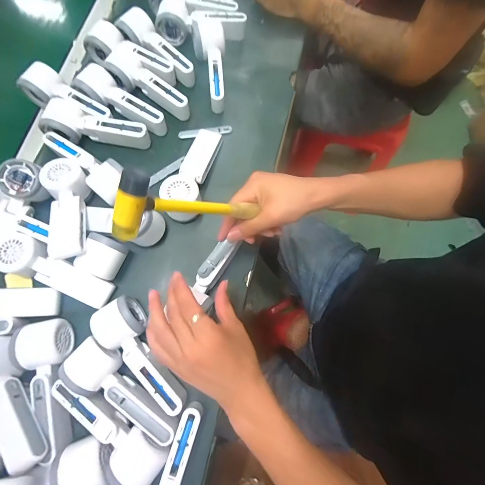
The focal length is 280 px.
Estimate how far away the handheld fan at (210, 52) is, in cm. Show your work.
Opposite edges: (206, 17), (218, 113)
Actual size ≈ 17.9 cm
Size in pixels = √((218 - 206)² + (113 - 17)²) = 97 px
Depth = focal length · actual size / size in pixels = 280 · 17.9 / 97 = 51.7 cm
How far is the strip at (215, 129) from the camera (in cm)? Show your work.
Opposite edges: (178, 136), (232, 129)
Actual size ≈ 9.8 cm
Size in pixels = √((232 - 178)² + (136 - 129)²) = 54 px
Depth = focal length · actual size / size in pixels = 280 · 9.8 / 54 = 50.8 cm
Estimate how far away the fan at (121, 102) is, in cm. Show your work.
Opposite edges: (78, 74), (167, 129)
Actual size ≈ 17.8 cm
Size in pixels = √((167 - 78)² + (129 - 74)²) = 105 px
Depth = focal length · actual size / size in pixels = 280 · 17.8 / 105 = 47.5 cm
